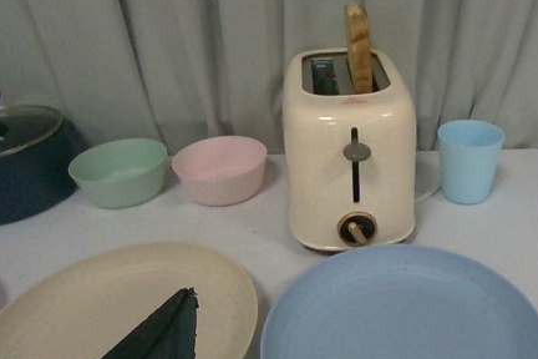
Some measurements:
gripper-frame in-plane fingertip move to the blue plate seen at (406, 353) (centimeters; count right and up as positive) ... (+5, -26)
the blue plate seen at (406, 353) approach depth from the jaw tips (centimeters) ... 21
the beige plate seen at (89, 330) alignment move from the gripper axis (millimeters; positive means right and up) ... (-228, -262)
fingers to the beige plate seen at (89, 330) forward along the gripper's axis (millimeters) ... 233
